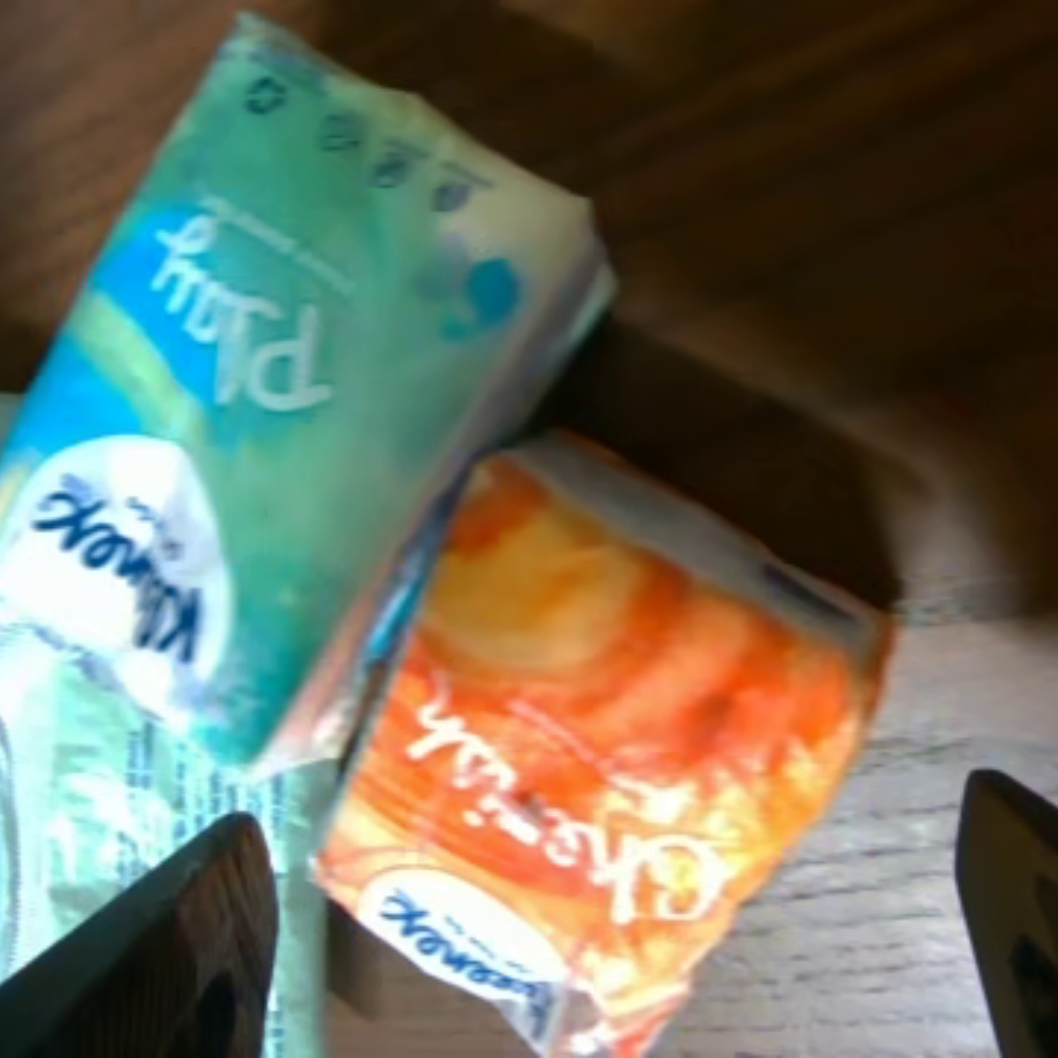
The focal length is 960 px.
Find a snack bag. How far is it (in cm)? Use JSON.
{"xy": [630, 700], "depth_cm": 10.4}
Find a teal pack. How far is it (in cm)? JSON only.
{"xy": [54, 792], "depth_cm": 13.9}
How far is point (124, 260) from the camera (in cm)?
10.8
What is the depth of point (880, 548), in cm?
11.8
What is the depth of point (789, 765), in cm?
10.2
